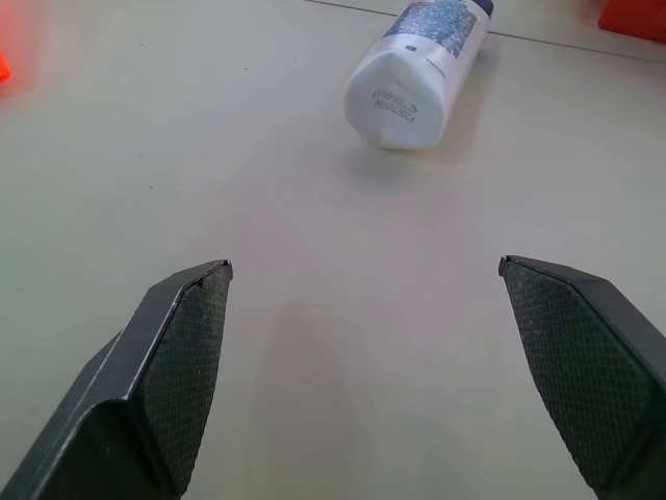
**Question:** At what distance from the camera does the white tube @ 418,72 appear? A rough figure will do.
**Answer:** 160mm

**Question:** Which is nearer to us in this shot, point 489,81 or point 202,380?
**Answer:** Point 202,380

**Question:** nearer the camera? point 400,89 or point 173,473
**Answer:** Point 173,473

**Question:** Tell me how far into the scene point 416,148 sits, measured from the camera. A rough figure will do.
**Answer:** 177mm

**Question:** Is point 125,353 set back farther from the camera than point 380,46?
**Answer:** No

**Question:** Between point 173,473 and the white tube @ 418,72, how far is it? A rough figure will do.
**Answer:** 154mm

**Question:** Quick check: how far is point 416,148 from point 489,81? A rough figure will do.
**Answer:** 78mm

